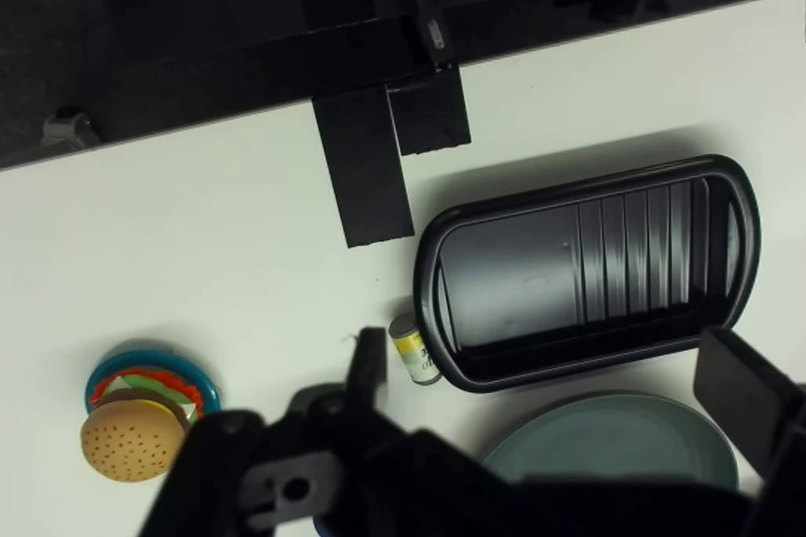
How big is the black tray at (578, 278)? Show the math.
Physical size ≈ 25.6 cm
Edge pixels: (415, 310), (760, 239)
Size in pixels = √((760 − 415)² + (310 − 239)²) = 352 px
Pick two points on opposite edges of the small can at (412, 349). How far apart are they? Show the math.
Physical size ≈ 5.7 cm
Edge pixels: (398, 317), (428, 384)
Size in pixels = √((428 − 398)² + (384 − 317)²) = 73 px
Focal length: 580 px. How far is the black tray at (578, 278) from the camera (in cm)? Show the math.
Distance = focal length × physical size / size in pixels = 580 × 25.6 / 352 = 42.2 cm
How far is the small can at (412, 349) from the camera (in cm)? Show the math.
Distance = focal length × physical size / size in pixels = 580 × 5.7 / 73 = 45.3 cm
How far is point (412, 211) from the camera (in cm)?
41.7
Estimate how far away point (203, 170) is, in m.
0.390
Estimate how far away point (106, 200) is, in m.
0.392
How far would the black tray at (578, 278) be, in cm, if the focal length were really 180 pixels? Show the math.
Distance = focal length × physical size / size in pixels = 180 × 25.6 / 352 = 13.1 cm
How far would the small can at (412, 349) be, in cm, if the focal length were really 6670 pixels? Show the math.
Distance = focal length × physical size / size in pixels = 6670 × 5.7 / 73 = 520.8 cm
